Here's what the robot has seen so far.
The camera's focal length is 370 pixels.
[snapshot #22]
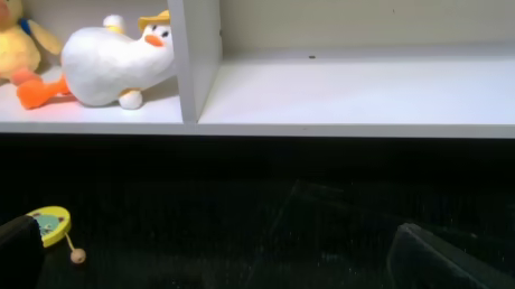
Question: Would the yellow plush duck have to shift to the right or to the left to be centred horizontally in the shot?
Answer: right

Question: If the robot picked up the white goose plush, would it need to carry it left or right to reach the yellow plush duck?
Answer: left

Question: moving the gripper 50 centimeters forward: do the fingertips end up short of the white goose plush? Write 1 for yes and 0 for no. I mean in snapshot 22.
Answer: 0

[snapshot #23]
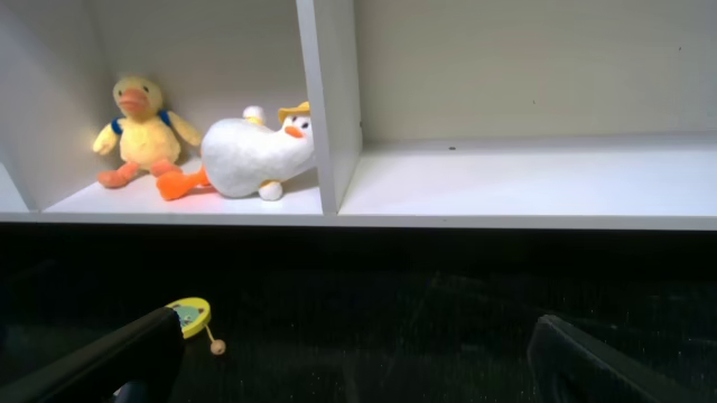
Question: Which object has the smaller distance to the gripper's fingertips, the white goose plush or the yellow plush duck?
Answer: the white goose plush

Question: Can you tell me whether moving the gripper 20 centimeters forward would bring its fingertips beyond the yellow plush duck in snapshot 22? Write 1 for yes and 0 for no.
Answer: 0

